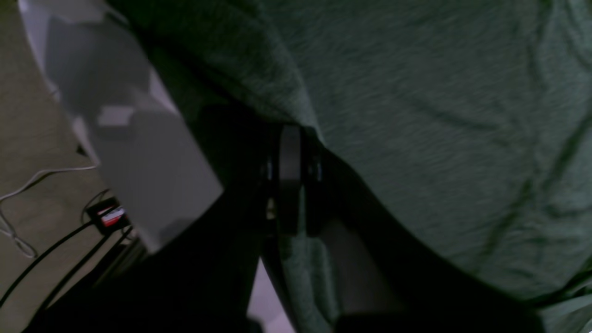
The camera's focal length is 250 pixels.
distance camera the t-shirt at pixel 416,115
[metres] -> approximately 0.163 m
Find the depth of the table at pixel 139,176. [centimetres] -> approximately 13.6 cm
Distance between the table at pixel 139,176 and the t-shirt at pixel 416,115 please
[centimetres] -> approximately 16.9 cm
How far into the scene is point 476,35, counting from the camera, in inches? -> approximately 6.2 in
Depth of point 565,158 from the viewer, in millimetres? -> approximately 193 mm
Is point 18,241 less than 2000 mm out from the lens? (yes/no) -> yes
